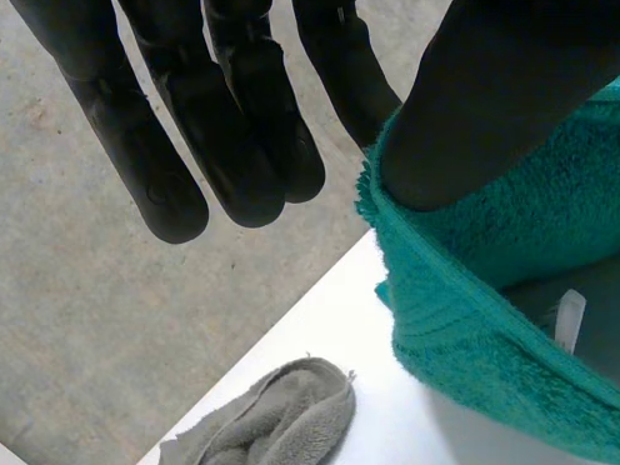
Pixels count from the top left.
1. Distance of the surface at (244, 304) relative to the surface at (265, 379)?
243 mm
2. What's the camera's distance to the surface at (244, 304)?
676 mm
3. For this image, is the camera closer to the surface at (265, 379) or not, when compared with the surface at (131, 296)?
yep
